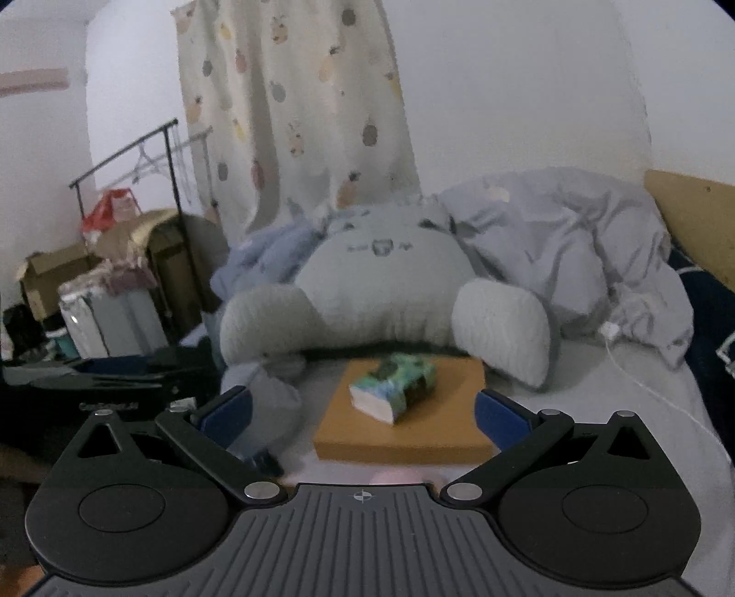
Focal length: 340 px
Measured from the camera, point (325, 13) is 101.1 cm away.
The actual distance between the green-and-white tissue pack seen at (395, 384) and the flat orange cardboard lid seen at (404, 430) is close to 7.8 cm.
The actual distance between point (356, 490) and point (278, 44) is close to 163.4 cm.
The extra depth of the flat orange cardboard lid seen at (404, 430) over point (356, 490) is 46.6 cm.
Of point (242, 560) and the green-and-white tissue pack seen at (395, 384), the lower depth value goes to point (242, 560).
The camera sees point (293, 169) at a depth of 136.5 cm.
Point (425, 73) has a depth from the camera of 108.8 cm.
